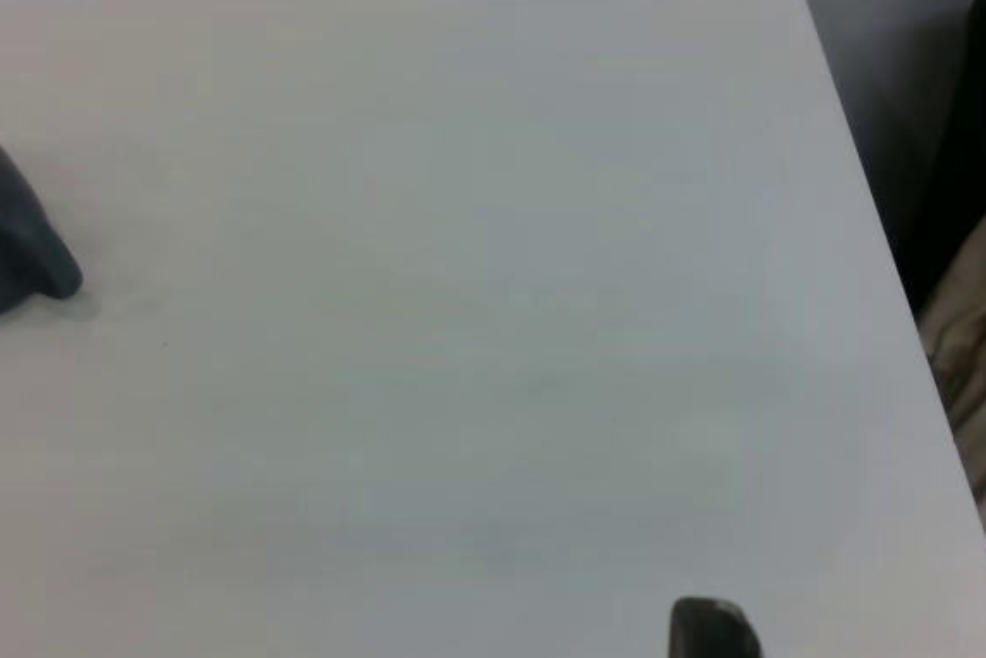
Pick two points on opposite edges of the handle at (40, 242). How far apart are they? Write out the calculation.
True size ≈ 2.3 cm
Endpoints: (19, 259), (55, 232)
Apparent size = √((55 − 19)² + (259 − 232)²) = 45 px
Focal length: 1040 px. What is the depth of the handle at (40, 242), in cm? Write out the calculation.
Distance from the camera = focal length × true size / apparent size = 1040 × 2.3 / 45 = 53.2 cm
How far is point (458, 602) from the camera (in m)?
0.50
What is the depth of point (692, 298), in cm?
59.1
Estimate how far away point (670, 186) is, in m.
0.64
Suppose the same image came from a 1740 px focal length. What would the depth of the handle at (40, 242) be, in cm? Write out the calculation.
Distance from the camera = focal length × true size / apparent size = 1740 × 2.3 / 45 = 88.9 cm
